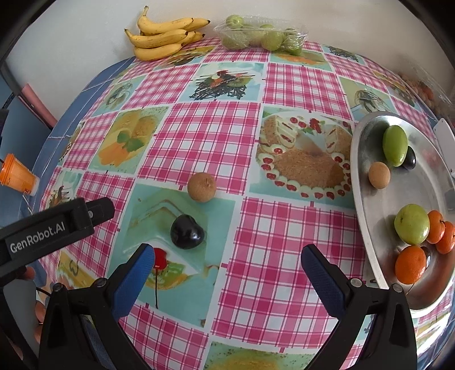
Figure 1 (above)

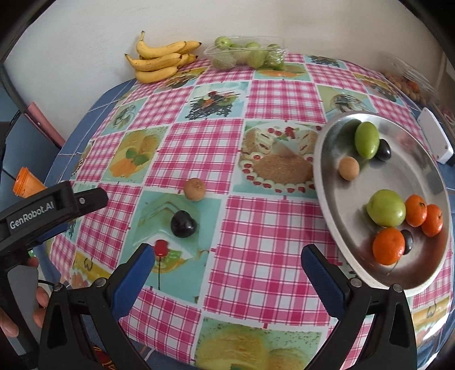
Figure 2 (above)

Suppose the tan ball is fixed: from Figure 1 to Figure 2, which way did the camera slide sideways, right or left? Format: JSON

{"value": "left"}

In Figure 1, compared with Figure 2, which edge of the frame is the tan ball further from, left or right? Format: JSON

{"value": "right"}

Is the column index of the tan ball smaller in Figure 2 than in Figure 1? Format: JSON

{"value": "no"}

